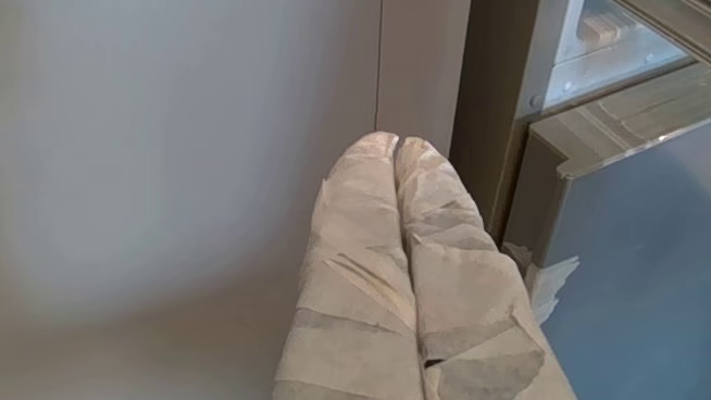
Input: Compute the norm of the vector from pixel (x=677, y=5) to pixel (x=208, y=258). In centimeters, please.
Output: About 35.5 centimetres.
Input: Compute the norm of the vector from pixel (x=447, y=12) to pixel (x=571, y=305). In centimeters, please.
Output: About 31.3 centimetres.
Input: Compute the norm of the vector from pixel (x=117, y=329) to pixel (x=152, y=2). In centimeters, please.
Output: About 25.2 centimetres.
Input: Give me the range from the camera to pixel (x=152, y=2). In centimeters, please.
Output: About 35.1 centimetres.
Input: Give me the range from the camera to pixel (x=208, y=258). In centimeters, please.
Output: About 49.9 centimetres.
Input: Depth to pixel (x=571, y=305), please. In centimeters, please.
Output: About 64.4 centimetres.
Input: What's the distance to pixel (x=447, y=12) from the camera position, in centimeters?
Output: About 45.8 centimetres.
